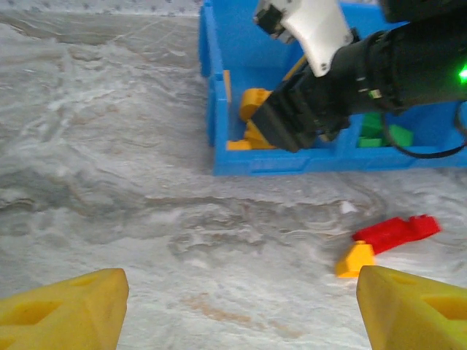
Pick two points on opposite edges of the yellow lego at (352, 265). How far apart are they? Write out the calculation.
Physical size ≈ 4.6 cm
Edges: (342, 277), (371, 246)
Apparent size = √((371 - 342)² + (277 - 246)²) = 42 px
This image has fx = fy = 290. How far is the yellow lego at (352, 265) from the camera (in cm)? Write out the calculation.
Distance = focal length · physical size / apparent size = 290 · 4.6 / 42 = 31.8 cm
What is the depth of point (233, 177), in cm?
36.5
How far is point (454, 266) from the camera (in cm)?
34.7
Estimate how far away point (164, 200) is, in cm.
33.5
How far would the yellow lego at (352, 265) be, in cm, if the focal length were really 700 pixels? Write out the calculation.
Distance = focal length · physical size / apparent size = 700 · 4.6 / 42 = 76.7 cm
